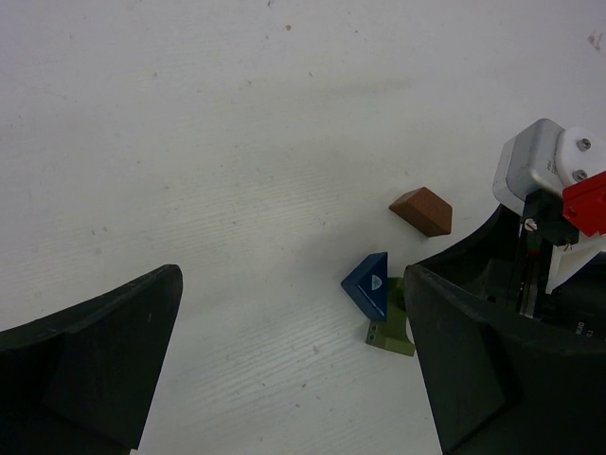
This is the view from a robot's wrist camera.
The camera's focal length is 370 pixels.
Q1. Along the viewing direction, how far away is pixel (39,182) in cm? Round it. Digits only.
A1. 25

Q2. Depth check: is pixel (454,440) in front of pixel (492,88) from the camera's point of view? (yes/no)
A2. Yes

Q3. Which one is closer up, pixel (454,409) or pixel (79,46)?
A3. pixel (454,409)

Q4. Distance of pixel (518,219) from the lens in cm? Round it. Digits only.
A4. 23

